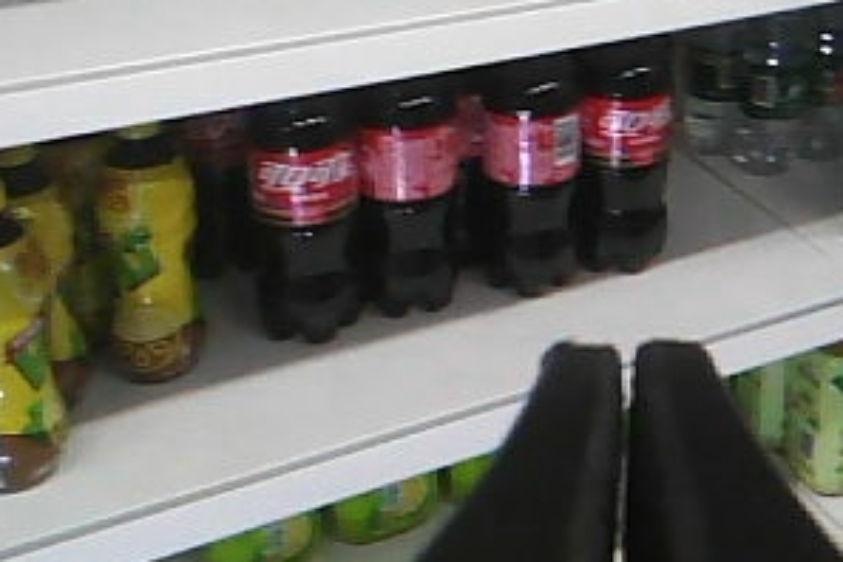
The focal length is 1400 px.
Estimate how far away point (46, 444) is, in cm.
88.4
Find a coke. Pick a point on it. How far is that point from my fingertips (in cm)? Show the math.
Where the fingertips would meet: at (626, 445), depth ~ 12.0 cm
Coke: at (625, 112), depth ~ 108.9 cm
Forward = object depth - fingertip depth = 108.9 - 12.0 = 96.9 cm
Right of the fingertips ~ 0.0 cm
Down from the fingertips ~ -1.6 cm
Straight-line distance = sqrt(forward**2 + right**2 + down**2) = sqrt(96.9**2 + 0.0**2 + (-1.6)**2) = 96.9 cm
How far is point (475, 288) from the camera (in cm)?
112.6
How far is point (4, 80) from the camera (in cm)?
75.2
